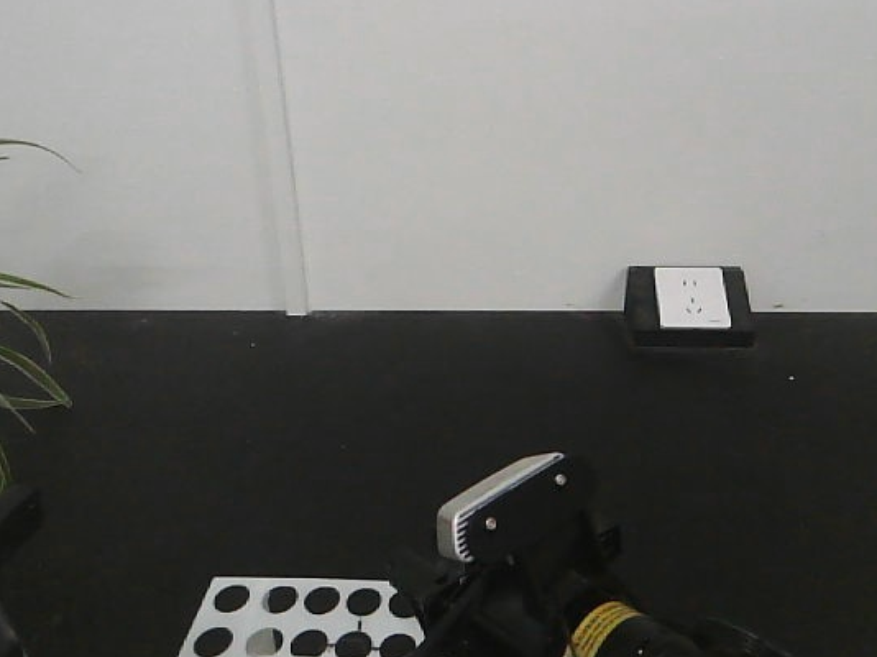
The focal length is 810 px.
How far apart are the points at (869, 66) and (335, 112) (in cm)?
63.1
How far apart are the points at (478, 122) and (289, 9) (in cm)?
25.0
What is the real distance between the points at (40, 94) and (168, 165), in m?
0.163
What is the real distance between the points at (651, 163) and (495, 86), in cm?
21.2
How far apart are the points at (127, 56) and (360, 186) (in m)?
0.308
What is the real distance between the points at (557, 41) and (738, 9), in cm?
20.8
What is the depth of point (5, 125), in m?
0.976
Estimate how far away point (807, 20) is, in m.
0.925
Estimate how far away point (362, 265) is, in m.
1.050
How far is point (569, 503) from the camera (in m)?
0.400
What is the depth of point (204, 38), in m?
0.941
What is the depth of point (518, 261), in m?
1.050
